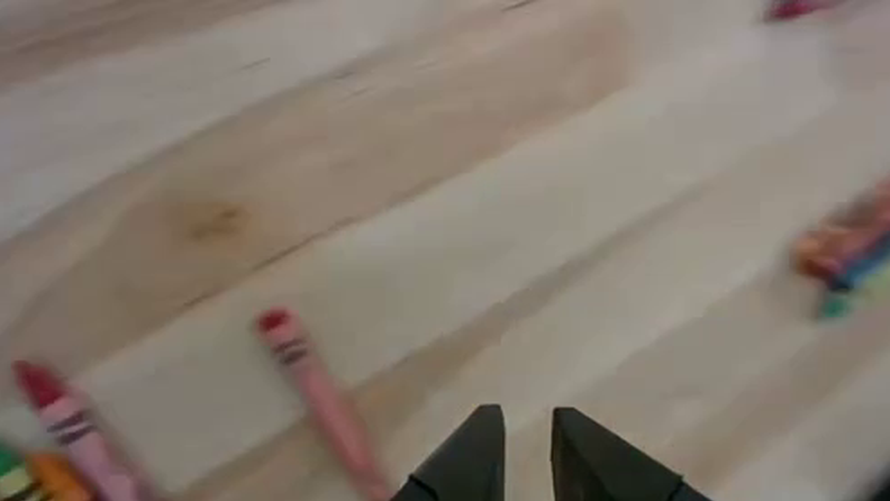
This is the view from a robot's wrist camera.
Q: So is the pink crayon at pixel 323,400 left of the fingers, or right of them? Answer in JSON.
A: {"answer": "left"}
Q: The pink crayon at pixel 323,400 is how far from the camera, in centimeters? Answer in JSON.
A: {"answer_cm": 18.2}
